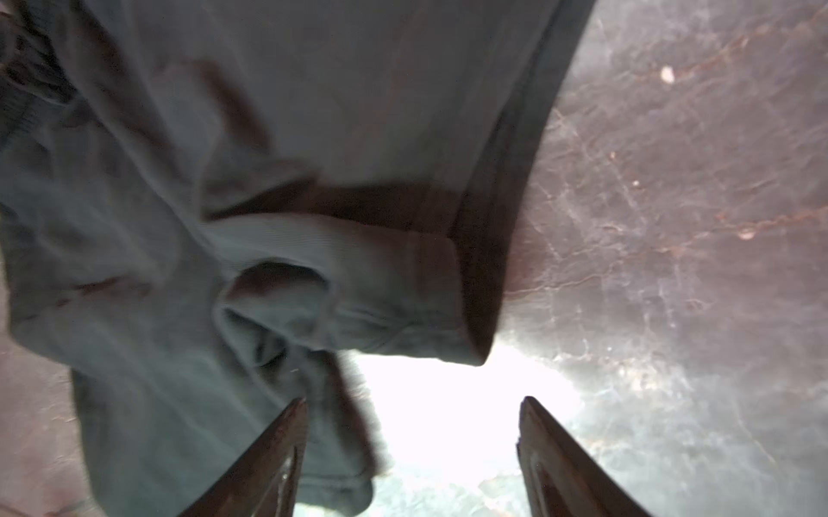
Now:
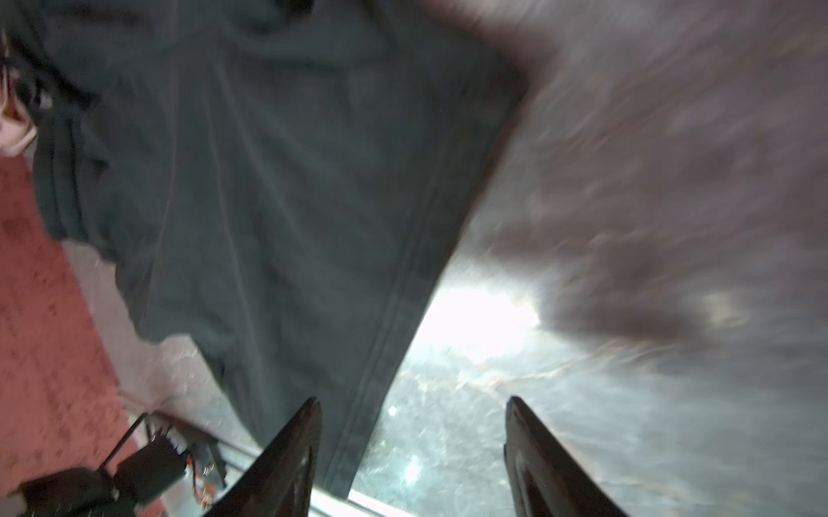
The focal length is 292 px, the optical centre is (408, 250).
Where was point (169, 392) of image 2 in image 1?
[77, 498]
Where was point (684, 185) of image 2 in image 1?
[612, 326]
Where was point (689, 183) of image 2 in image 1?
[615, 326]
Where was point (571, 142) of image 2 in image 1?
[536, 287]
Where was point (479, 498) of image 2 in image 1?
out of view
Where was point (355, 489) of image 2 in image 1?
out of view
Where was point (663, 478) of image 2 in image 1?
out of view
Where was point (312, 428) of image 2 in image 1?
on the gripper
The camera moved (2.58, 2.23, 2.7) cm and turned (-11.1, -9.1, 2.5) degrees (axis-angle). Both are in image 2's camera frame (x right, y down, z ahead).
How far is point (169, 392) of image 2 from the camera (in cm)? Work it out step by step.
Same point in image 1: (77, 498)
Lens distortion: small, but non-square pixels can throw off triangulation
Estimated depth ≈ 40.3 cm
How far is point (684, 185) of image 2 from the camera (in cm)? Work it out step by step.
Same point in image 1: (612, 326)
Lens distortion: small
With the camera's turn undone = (612, 326) rotated by (11.1, 9.1, -2.5) degrees = (685, 263)
Shift in y = 263 - 185 = 78 px
Pixels from centre = 263 - 250 = 13 px
Depth = (focal length × move down - pixels from centre × move ahead) / shift = (292 × 2.23 - 13 × 2.7) / 78 = (651.16 - 35.1) / 78 = 616.06 / 78 = 7.9 cm
